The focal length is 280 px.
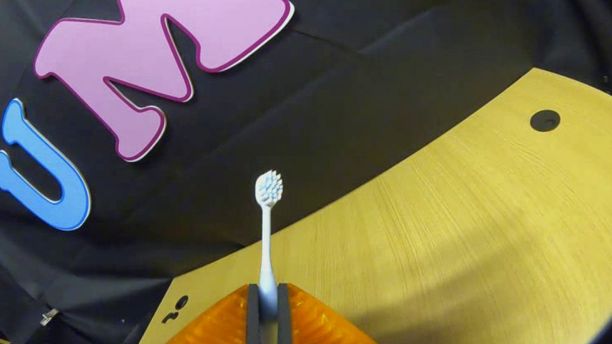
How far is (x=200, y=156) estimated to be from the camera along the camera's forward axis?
386mm

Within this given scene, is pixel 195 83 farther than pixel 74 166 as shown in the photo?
No

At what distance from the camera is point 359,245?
358 millimetres

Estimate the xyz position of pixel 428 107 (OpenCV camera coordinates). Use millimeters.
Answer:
(186, -107, 363)

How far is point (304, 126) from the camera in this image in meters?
0.372

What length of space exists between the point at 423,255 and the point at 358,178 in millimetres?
199

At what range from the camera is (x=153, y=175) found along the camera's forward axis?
0.399 m

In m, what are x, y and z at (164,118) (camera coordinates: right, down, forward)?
(-0.199, -0.087, 0.338)

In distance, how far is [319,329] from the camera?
0.299ft

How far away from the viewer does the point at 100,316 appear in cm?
59.8

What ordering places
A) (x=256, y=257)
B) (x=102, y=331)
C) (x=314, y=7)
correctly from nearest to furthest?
(x=314, y=7) → (x=256, y=257) → (x=102, y=331)

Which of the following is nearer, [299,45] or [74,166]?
[299,45]

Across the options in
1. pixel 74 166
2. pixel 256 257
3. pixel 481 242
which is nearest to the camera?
pixel 481 242

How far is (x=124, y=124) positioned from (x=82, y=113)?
0.088 meters

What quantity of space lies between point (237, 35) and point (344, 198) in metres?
0.339

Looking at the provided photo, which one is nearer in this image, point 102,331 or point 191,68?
point 191,68

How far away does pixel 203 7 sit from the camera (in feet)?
0.845

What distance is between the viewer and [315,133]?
38.0 cm

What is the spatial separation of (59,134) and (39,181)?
17.8 centimetres

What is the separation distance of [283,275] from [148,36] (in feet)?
1.494

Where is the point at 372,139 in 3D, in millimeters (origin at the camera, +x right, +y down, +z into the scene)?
(101, -54, 394)

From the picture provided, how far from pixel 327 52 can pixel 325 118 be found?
10.5 centimetres

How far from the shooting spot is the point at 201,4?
0.836ft
